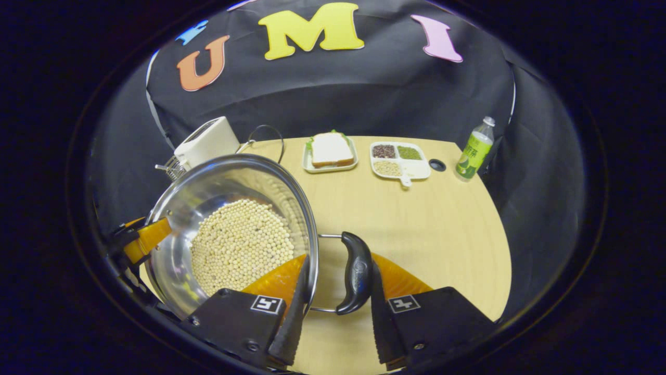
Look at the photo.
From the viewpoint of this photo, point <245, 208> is 226 mm away.
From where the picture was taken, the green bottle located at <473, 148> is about 288 mm away.
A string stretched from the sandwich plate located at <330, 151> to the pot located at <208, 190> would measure 317 mm.
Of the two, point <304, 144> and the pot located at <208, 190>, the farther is point <304, 144>.
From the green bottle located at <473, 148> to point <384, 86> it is 396 mm.
